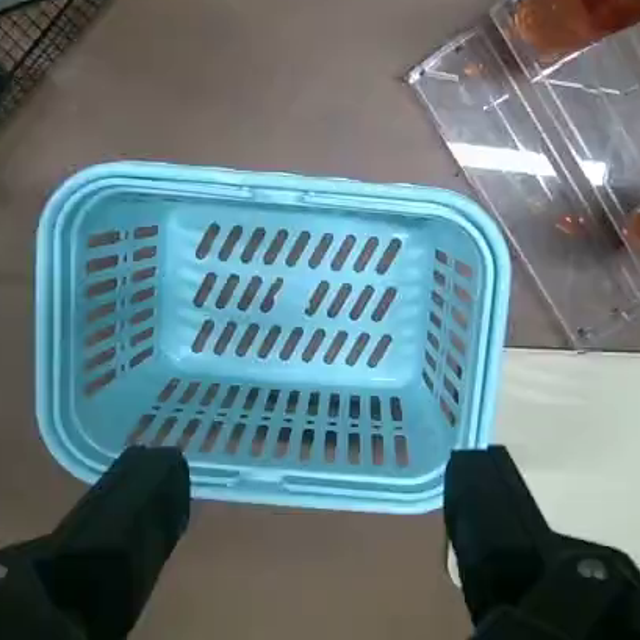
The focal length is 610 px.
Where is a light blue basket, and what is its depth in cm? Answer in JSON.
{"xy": [294, 330], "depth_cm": 59.6}
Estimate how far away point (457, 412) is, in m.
0.449
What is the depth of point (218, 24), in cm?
55.8
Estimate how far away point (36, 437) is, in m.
0.616
